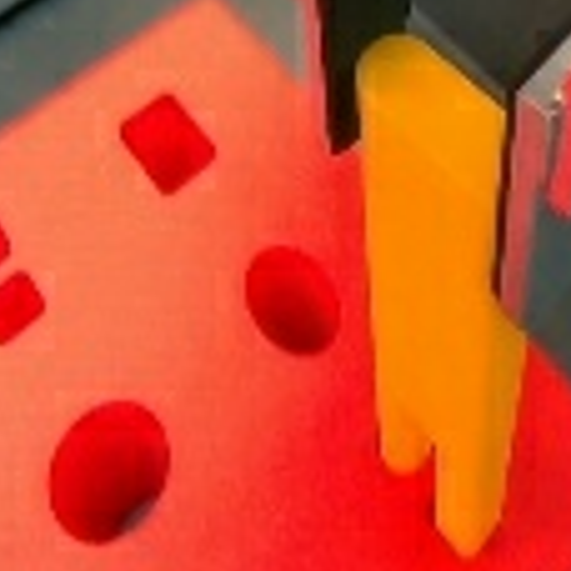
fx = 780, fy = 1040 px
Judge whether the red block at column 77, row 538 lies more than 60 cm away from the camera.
No.
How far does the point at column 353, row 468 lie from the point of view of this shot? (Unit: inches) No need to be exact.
9 in.
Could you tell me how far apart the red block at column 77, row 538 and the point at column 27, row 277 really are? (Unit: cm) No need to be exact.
7 cm.
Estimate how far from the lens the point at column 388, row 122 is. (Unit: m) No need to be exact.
0.14 m.
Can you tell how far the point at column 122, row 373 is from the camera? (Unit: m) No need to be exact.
0.26 m.
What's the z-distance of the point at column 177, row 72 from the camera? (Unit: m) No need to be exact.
0.31 m.
